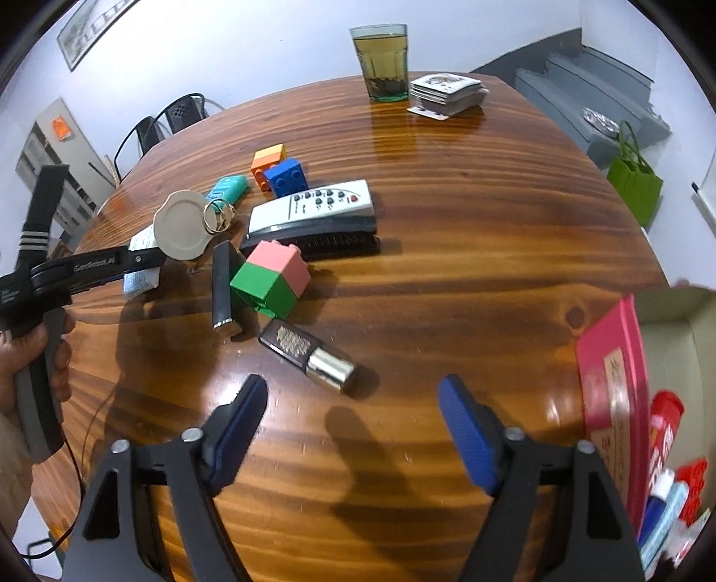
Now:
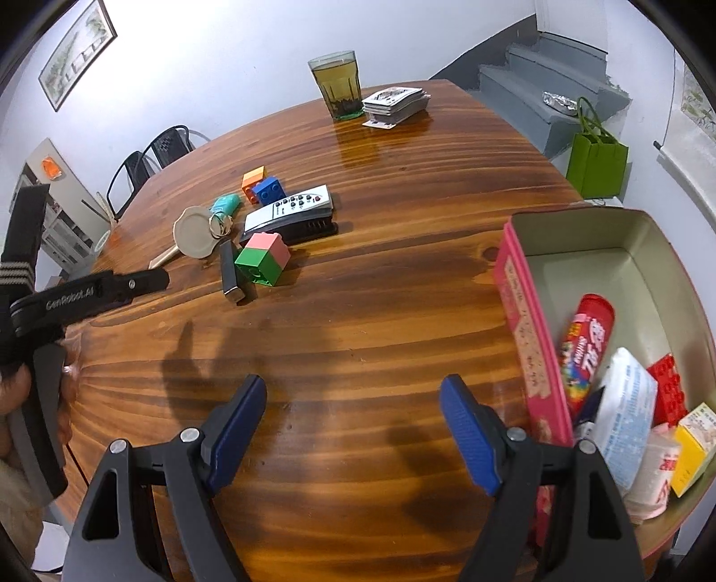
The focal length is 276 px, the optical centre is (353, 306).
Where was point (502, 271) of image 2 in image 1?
[601, 353]
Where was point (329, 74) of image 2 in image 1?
[372, 45]
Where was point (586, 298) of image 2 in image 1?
[661, 396]
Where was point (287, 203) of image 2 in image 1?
[311, 198]
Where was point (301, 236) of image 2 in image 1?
[328, 250]
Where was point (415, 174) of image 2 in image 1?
[481, 184]
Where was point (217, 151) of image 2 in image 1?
[230, 122]
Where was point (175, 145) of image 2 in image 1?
[189, 113]
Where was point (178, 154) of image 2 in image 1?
[190, 122]
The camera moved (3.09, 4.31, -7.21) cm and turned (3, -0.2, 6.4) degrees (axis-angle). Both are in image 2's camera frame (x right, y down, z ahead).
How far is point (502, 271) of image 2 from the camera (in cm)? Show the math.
Same point in image 1: (601, 353)
Lens distortion: too large to triangulate
Estimated depth ≈ 17.6 cm
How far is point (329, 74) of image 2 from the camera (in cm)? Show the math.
Same point in image 1: (372, 45)
Lens distortion: too large to triangulate
Estimated depth ≈ 34.5 cm
